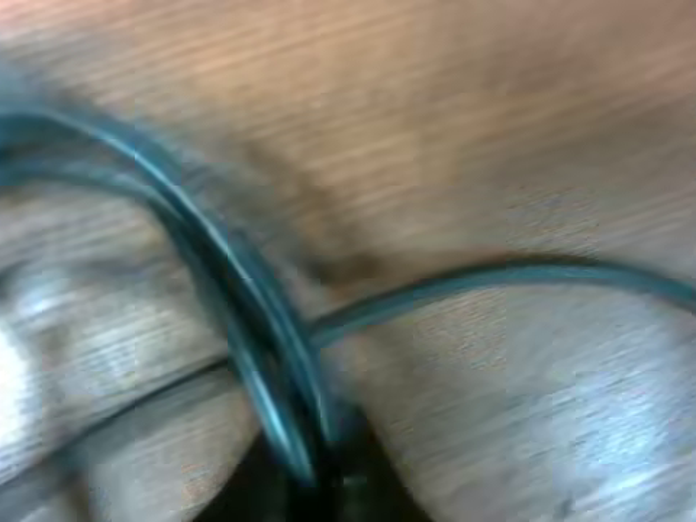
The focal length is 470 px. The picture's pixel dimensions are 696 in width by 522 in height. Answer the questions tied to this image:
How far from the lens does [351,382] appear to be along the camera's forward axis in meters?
0.10

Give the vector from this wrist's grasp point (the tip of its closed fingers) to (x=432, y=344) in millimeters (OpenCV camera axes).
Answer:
(25, -15, 12)

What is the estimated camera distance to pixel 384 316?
0.347 feet

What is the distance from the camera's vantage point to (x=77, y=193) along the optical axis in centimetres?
9.5

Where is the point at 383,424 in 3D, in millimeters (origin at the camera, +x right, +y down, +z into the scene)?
(8, 36, 105)

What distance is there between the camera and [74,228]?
95mm

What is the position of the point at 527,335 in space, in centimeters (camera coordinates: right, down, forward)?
(4.1, 1.7, 11.1)

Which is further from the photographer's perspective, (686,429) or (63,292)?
(686,429)

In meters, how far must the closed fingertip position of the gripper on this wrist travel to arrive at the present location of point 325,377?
0.01

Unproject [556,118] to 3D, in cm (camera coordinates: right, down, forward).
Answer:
(4.9, -3.4, 11.3)

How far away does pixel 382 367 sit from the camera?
105 mm

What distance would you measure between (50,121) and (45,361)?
1.98 inches

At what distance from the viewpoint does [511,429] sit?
11.0 centimetres

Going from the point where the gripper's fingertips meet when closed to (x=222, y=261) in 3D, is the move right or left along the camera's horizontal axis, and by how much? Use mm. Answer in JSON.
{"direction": "left", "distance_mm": 20}

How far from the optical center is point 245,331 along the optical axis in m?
0.10

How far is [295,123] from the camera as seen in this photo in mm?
103

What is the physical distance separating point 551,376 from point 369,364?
1.71 inches

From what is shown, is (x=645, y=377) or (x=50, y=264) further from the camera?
(x=645, y=377)

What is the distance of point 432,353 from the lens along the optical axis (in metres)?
0.11

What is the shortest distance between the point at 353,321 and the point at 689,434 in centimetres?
8.7

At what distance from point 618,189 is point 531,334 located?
0.04 m

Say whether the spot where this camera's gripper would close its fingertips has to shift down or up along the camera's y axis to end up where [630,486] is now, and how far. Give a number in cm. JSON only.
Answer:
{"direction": "down", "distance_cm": 2.0}

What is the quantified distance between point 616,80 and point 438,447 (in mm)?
97

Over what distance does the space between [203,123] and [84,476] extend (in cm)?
7.9
